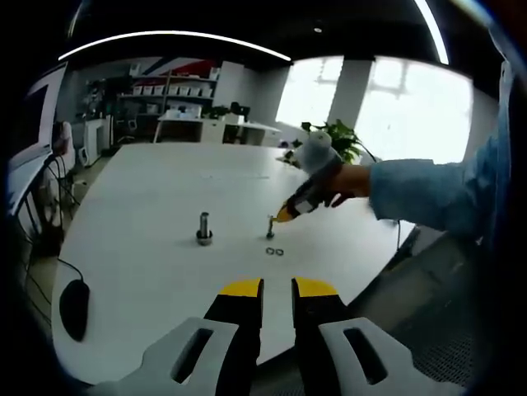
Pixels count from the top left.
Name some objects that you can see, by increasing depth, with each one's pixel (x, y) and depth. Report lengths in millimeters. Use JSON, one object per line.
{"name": "white desk", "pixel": [156, 238], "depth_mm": 301}
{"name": "metal bolt", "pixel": [203, 230], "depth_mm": 321}
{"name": "green potted plant", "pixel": [345, 141], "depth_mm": 962}
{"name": "white desk", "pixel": [212, 130], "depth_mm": 2726}
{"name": "green potted plant", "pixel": [212, 112], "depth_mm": 3027}
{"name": "white storage bin", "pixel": [184, 91], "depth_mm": 3811}
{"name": "white storage bin", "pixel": [214, 73], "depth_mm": 4031}
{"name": "white storage bin", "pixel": [206, 92], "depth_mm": 4193}

